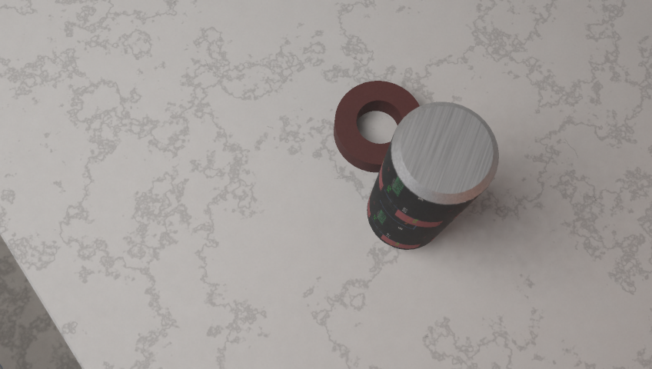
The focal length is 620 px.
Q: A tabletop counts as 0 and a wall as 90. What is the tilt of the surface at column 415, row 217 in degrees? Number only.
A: 90
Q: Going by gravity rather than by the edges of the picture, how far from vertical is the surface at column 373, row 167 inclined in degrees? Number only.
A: 1
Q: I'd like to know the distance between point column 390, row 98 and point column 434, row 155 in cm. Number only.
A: 14
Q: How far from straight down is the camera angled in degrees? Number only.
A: 16
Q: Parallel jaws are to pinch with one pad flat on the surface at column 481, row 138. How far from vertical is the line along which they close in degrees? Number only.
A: 0
